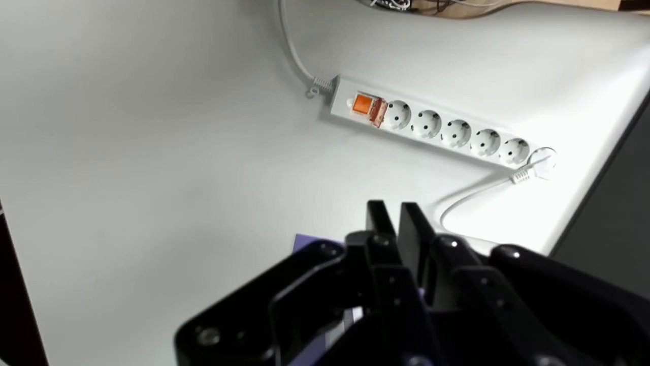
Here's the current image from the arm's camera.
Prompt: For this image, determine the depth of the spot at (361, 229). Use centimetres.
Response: Roughly 59.9 centimetres from the viewpoint.

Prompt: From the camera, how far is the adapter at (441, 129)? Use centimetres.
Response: Close to 49.0 centimetres.

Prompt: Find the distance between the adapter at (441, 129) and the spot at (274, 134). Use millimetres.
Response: Somewhere around 230 millimetres.

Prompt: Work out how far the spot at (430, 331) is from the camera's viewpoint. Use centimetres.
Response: The camera is 7.8 centimetres from the spot at (430, 331).

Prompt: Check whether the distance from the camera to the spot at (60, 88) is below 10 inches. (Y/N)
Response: N.

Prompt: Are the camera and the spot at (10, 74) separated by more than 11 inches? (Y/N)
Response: Y.

